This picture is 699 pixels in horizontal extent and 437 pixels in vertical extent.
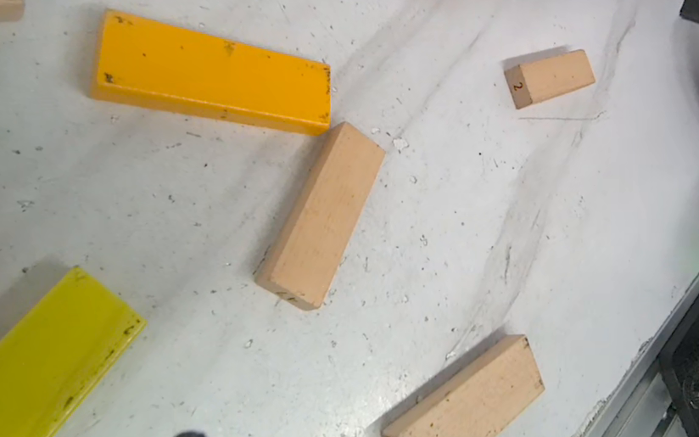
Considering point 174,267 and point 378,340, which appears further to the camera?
point 378,340

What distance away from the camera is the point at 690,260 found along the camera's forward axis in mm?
425

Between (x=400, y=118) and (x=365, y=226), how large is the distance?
2.32 inches

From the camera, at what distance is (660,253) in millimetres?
404

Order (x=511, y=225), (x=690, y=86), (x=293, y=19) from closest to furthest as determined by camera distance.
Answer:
(x=293, y=19)
(x=511, y=225)
(x=690, y=86)

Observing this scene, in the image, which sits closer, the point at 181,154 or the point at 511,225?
the point at 181,154

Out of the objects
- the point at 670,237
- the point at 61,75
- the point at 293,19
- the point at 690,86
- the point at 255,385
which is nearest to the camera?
the point at 61,75

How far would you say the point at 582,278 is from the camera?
352mm

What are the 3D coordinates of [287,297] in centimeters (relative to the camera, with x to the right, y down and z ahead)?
(-2.2, 2.8, 24.7)

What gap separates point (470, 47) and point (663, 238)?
216 millimetres

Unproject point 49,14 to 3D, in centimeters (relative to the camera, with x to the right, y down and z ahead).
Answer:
(-10.6, -7.1, 22.1)

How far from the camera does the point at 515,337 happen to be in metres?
0.299

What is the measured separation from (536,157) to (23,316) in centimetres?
26.9

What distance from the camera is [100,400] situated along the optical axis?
0.215 m

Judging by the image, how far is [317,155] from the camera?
268mm

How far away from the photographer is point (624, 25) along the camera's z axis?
43.3cm

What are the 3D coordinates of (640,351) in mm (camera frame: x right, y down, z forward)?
(197, 84, 373)

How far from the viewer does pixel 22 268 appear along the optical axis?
0.209 m

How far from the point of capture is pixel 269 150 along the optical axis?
0.257 metres

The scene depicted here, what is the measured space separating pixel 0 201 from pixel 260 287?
0.091m

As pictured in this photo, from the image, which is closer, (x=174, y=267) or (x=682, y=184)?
(x=174, y=267)

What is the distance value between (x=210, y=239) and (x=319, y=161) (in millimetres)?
53

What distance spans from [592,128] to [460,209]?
0.148 meters
